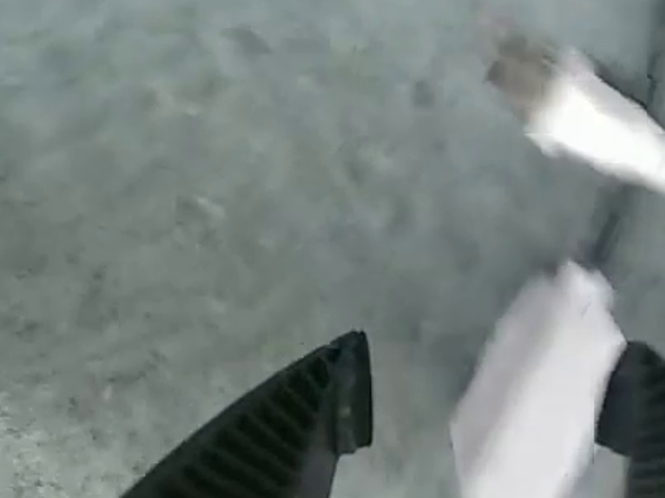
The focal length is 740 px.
**Give the depth of the spot at (601, 223) relative to the camera. Report lengths in millimeters. Leave out the unit.**
168

**Note to self: check how much farther the spot at (410, 343) is from the camera than the spot at (264, 413). Report lengths in millimeters. Leave out the unit.**
79

**the depth at the spot at (448, 145), in millimeters? Leave out the unit.**
165

**Guess how far the spot at (542, 291) is from the lens. Report lengths in millimeters. Leave out the unit.**
175

**Is it more than 200 millimeters from the camera to the spot at (654, 28)? Reply YES or NO.**
NO

**Tell me the distance from the viewpoint to the spot at (51, 157). Report lengths in millimeters. Leave out the unit.**
176

**Straight-line distance, the spot at (51, 157) to the spot at (410, 343), in millimeters? Leave out the unit.**
94

**Compute the norm of the vector from the spot at (601, 223) to the spot at (264, 413). Report lengths in millimeters. Leave out the unit.**
98

